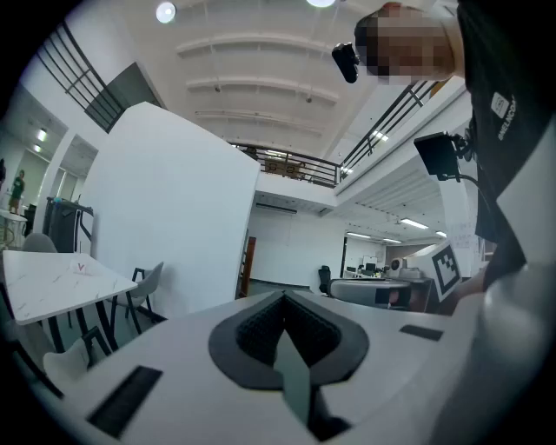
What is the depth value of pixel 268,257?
Approx. 398.0cm
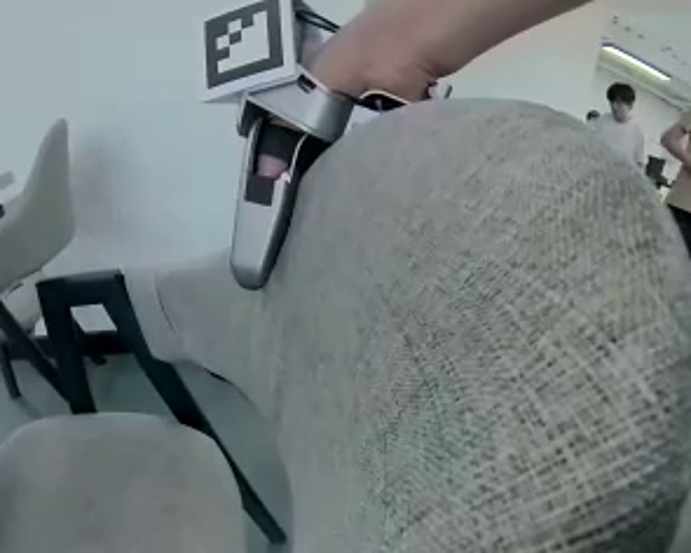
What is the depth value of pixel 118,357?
Approx. 117.4cm
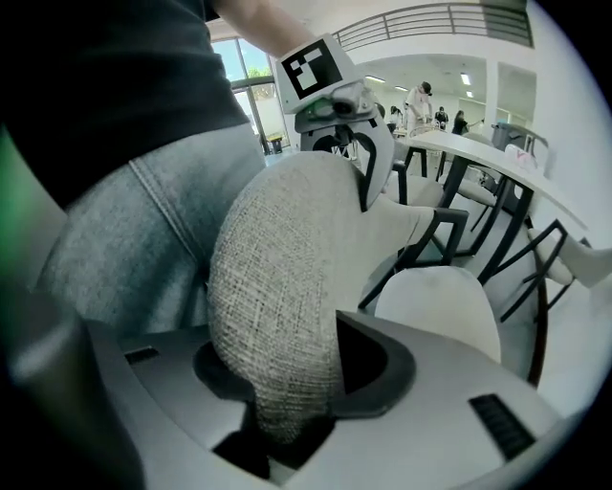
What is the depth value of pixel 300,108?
Approx. 13.2cm
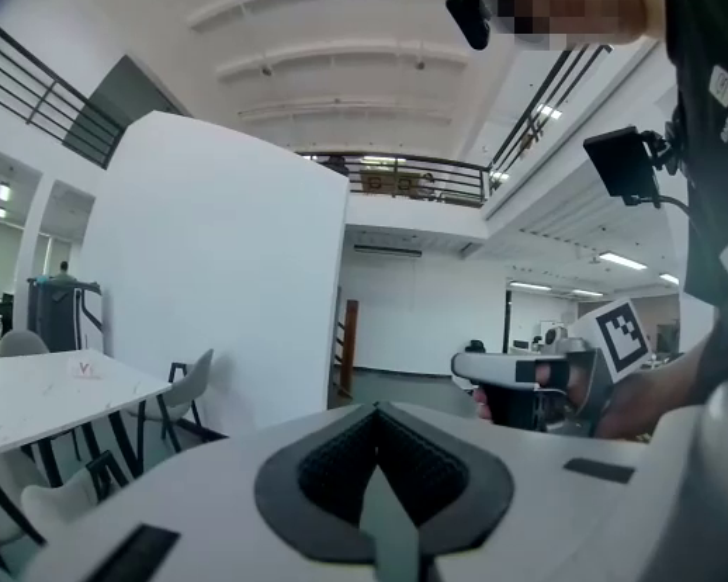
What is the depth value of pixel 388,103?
Approx. 396.1cm
